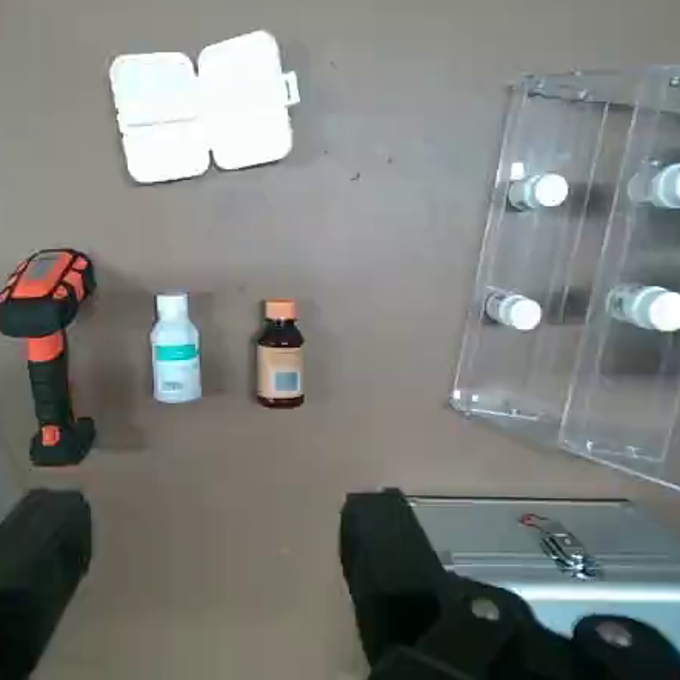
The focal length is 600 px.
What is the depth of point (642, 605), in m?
0.45
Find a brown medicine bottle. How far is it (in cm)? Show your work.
Location: (279, 340)
Opposite edges: (280, 300), (280, 406)
Apparent span = 406 - 300 = 106 px
Actual span ≈ 9.8 cm
Distance from the camera = focal length * actual span / apparent span = 600 * 9.8 / 106 = 55.5 cm
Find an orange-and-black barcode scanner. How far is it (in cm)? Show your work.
Location: (43, 294)
Opposite edges: (44, 251), (44, 465)
Apparent span = 465 - 251 = 214 px
Actual span ≈ 19.5 cm
Distance from the camera = focal length * actual span / apparent span = 600 * 19.5 / 214 = 54.7 cm
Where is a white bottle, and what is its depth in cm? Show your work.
Location: (174, 334)
Opposite edges: (173, 294), (177, 401)
Apparent span = sqrt((177 - 173)^2 + (401 - 294)^2) = 107 px
Actual span ≈ 9.9 cm
Distance from the camera = focal length * actual span / apparent span = 600 * 9.9 / 107 = 55.5 cm
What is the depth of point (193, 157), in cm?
54.1
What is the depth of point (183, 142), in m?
0.54
